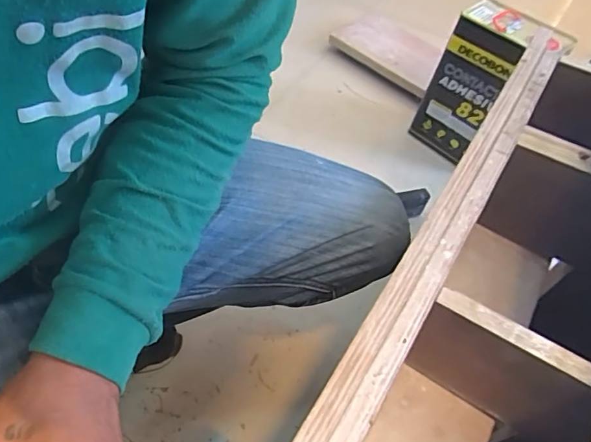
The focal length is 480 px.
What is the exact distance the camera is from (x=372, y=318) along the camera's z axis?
1.213 feet

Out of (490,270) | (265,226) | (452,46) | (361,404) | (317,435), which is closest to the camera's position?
(317,435)

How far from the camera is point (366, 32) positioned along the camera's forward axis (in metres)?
1.19

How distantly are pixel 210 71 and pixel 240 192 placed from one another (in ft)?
0.48

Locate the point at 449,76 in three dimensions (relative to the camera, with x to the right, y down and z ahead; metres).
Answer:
(0.259, -0.246, 0.930)

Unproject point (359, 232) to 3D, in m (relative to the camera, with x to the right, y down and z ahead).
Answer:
(0.060, 0.014, 0.493)

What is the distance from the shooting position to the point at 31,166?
280mm

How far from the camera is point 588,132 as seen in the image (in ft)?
2.14

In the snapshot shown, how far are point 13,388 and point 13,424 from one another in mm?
23

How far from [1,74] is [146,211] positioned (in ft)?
0.37

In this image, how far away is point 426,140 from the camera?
101.9cm

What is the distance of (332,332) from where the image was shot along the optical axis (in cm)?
71.6

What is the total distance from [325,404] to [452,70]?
74.5cm

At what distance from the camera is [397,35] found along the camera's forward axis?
1.19m

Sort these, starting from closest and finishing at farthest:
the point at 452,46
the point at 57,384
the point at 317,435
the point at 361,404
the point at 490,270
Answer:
the point at 57,384 → the point at 317,435 → the point at 361,404 → the point at 490,270 → the point at 452,46

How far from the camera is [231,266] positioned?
442mm

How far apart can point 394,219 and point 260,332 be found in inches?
11.59

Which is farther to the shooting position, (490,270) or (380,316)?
(490,270)

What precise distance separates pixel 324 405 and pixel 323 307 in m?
0.42

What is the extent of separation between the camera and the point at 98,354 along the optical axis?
0.884 feet

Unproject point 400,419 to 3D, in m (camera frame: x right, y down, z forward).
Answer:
(0.101, 0.196, 0.476)

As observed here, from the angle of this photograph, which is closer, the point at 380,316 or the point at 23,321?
the point at 23,321

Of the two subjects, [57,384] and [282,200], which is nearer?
[57,384]
